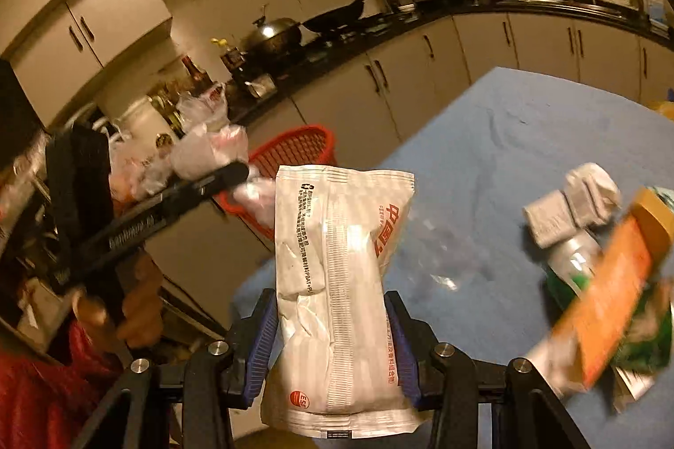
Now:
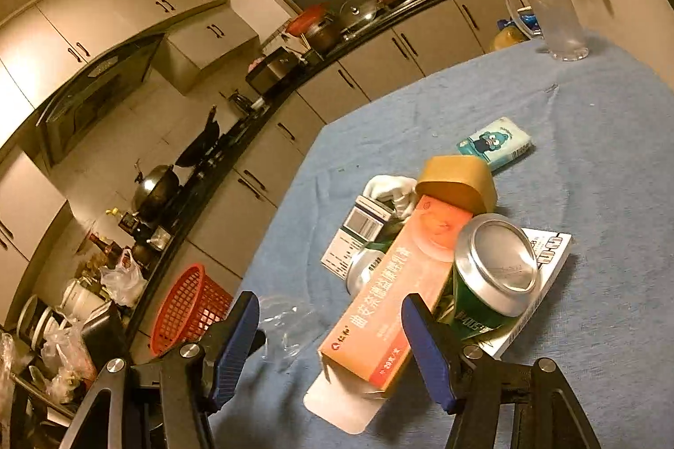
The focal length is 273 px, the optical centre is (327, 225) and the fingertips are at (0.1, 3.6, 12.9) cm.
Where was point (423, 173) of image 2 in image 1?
[639, 198]
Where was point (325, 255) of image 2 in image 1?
[534, 208]
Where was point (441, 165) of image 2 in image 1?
[653, 203]
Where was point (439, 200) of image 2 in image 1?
[640, 229]
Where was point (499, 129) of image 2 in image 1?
out of view
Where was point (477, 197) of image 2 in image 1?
[664, 251]
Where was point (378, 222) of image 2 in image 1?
[592, 209]
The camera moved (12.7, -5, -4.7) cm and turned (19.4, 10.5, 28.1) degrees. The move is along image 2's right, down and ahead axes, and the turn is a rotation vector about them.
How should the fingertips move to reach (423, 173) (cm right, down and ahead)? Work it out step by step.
Same point in image 1: (639, 198)
Lens distortion: too large to triangulate
Estimated depth ≈ 21.9 cm
Right of the camera ≈ 8.1 cm
Down from the camera ≈ -4.4 cm
From the fingertips = (right, down, depth) - fingertips = (8.1, -4.4, 21.9) - (0.1, 3.6, 12.9) = (8.0, -8.0, 9.0) cm
Between the fingers? no
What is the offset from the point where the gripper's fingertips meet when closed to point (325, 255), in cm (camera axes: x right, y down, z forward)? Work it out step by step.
Same point in image 1: (534, 208)
Lens distortion: too large to triangulate
Estimated depth ≈ 26.3 cm
Right of the camera = (x - centre x) × depth / focal length = (325 - 327) × 26.3 / 273 = -0.2 cm
Down from the camera = (y - centre y) × depth / focal length = (255 - 225) × 26.3 / 273 = 2.9 cm
From the fingertips = (right, down, depth) - fingertips = (-0.2, 2.9, 26.3) - (0.1, 3.6, 12.9) = (-0.3, -0.7, 13.4) cm
Between the fingers? no
